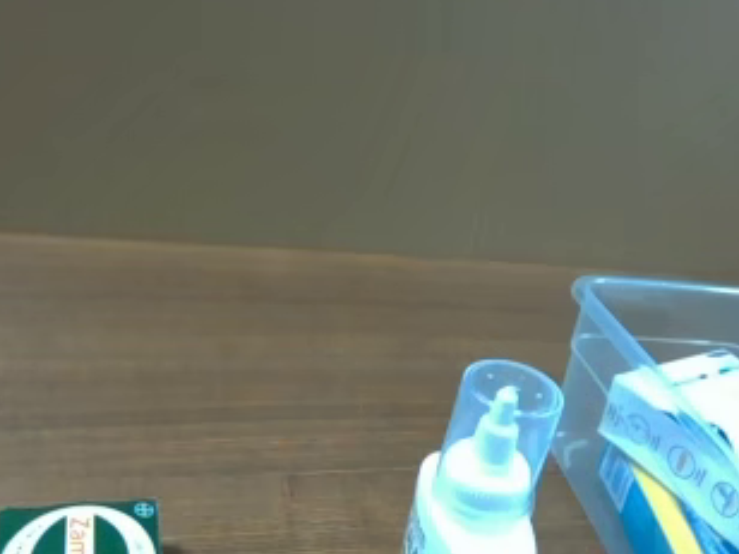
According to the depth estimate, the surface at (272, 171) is 0.585 metres from the camera.
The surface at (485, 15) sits 0.560 metres from the camera.
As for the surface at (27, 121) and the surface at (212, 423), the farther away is the surface at (27, 121).
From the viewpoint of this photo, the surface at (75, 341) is 0.457 metres away.
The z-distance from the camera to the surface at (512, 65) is 0.581 metres.
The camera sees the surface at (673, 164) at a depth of 0.646 metres.
